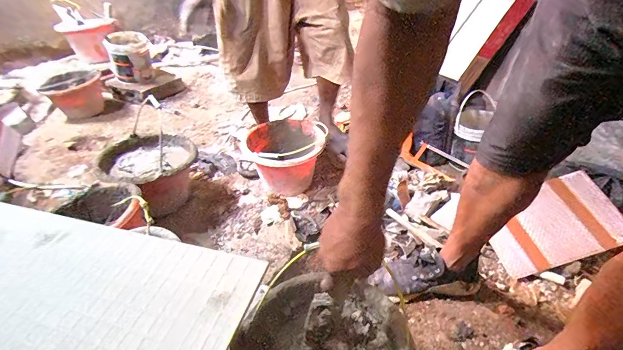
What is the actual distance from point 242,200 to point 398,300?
66.6 centimetres

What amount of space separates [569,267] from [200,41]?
240.3 centimetres

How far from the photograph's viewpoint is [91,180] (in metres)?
1.227

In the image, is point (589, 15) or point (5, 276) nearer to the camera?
point (589, 15)

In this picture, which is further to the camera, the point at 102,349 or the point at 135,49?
the point at 135,49

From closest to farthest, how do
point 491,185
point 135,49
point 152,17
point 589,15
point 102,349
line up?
point 102,349 < point 589,15 < point 491,185 < point 135,49 < point 152,17

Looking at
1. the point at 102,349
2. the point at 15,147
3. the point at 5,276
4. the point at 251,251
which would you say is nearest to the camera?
the point at 102,349

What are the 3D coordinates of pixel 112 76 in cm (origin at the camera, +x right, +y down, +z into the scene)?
(-99.2, -49.2, 166.0)

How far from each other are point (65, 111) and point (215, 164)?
819mm

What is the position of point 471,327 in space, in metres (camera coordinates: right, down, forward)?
(0.352, 0.337, 0.734)

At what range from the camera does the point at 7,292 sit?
0.471m

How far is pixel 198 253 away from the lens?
464 mm

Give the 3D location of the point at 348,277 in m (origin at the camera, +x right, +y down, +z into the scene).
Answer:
(0.049, 0.135, 0.439)

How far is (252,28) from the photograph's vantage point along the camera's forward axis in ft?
3.810

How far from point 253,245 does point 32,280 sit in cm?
47.8

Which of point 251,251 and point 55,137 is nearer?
point 251,251

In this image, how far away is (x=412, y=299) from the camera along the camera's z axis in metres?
0.787

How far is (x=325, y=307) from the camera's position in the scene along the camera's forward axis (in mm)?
534

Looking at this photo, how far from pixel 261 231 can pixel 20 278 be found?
56.3cm

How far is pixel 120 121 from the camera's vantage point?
153.6cm

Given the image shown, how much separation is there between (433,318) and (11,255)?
80.9 centimetres

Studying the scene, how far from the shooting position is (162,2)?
7.473ft

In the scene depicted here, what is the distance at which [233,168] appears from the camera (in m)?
1.363
